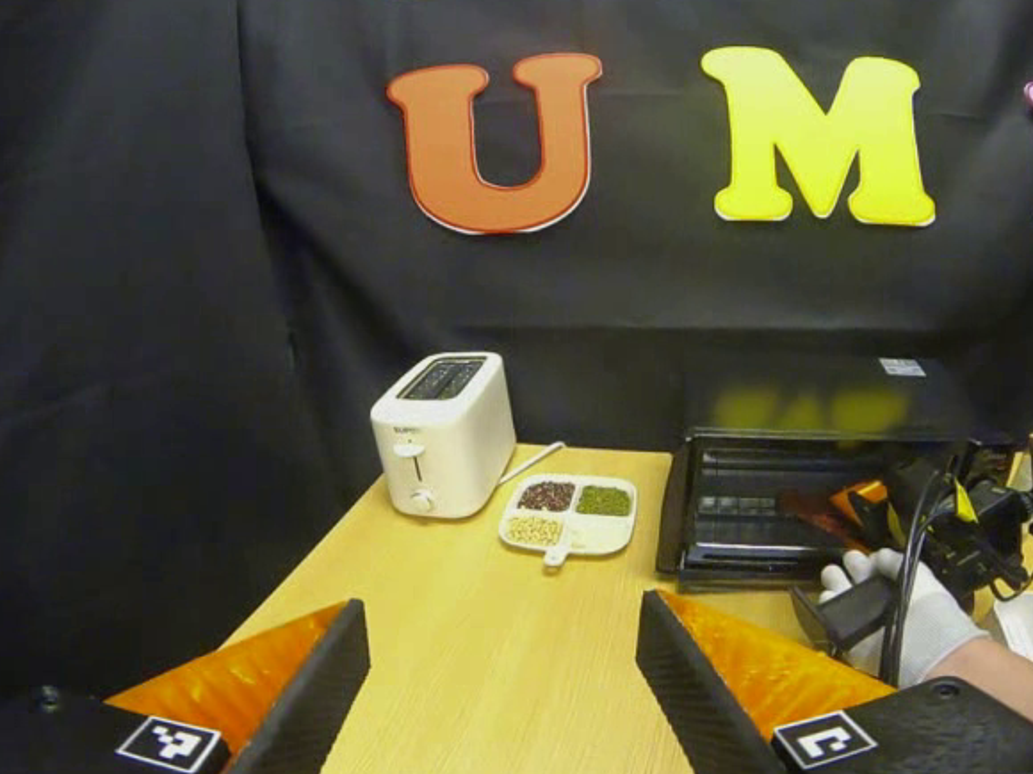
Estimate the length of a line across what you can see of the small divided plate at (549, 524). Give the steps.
True size ≈ 15.1 cm
Opposite edges: (501, 519), (634, 519)
Apparent size = 634 - 501 = 133 px
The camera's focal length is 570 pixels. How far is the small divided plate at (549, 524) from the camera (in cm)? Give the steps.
Distance = focal length × true size / apparent size = 570 × 15.1 / 133 = 64.7 cm
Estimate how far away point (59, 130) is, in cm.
47.0
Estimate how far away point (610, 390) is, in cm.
82.4
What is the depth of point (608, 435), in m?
0.849
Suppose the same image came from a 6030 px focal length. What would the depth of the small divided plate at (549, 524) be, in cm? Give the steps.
Distance = focal length × true size / apparent size = 6030 × 15.1 / 133 = 684.6 cm
